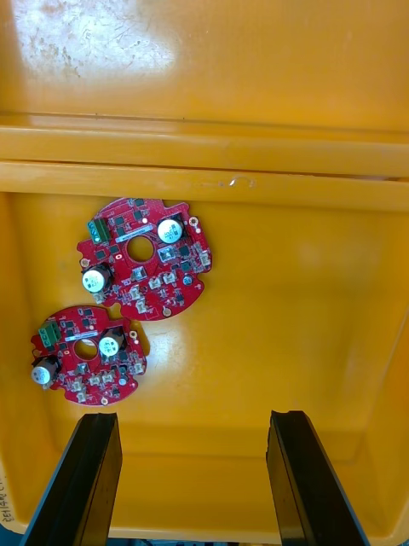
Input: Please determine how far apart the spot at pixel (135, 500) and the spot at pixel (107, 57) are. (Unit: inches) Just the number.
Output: 13.6
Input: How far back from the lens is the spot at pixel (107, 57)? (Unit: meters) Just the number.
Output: 0.197
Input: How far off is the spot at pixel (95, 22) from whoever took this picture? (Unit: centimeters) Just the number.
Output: 19.1
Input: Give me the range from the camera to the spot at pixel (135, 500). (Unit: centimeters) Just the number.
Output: 29.3
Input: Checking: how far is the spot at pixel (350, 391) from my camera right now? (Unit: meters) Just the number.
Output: 0.296
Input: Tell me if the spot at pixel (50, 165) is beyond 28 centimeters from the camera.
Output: no
